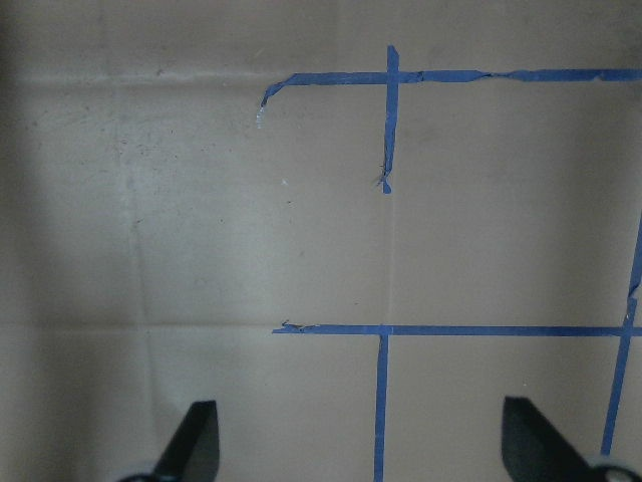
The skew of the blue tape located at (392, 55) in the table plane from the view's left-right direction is 88 deg.
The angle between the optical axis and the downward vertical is 15 deg.
